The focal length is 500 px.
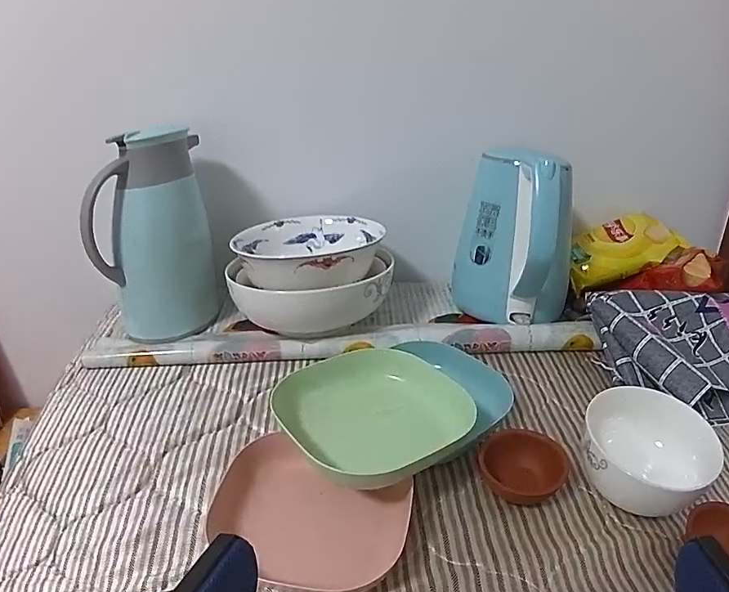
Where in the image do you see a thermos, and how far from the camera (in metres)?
(165, 235), 0.531 metres

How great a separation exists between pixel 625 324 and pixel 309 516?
1.215 feet

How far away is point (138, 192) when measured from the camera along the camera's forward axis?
0.508 m

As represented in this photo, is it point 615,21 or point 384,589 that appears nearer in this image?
point 384,589

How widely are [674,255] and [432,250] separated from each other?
333 millimetres

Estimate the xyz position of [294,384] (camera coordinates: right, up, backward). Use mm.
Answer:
(-58, -71, -408)

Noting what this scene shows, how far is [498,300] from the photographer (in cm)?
56.2

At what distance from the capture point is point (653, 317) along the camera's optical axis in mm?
500

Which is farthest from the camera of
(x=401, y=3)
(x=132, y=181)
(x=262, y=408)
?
(x=401, y=3)

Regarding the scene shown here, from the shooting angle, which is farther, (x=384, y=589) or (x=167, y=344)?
(x=167, y=344)

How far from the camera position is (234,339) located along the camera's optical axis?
0.535m

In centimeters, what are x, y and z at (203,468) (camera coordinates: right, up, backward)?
(-14.2, -13.7, -39.5)

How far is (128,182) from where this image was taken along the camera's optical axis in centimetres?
50.7

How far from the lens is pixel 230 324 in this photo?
606 mm

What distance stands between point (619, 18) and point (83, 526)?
83.5 centimetres

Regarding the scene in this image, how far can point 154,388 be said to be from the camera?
497mm

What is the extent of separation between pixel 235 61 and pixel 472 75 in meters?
0.299

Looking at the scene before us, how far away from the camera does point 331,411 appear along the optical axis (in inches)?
16.05
